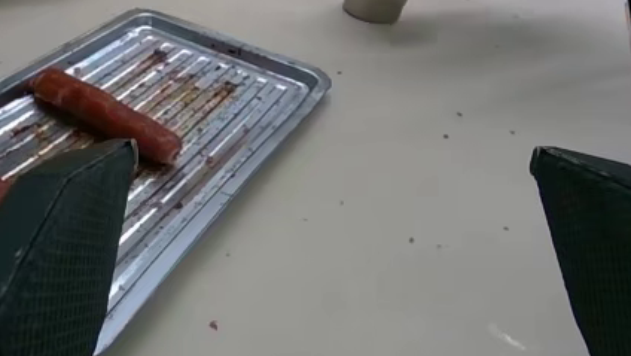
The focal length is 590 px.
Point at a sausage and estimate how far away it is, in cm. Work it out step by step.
Position in the image: (58, 88)
Edge pixels: (97, 132), (115, 100)
Span in pixels = √((115 - 97)² + (132 - 100)²) = 37 px
Physical span ≈ 1.7 cm
Distance = focal length · physical span / span in pixels = 590 · 1.7 / 37 = 27.1 cm
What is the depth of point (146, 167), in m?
0.26
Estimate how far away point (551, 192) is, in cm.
9.5
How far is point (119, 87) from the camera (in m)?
0.31
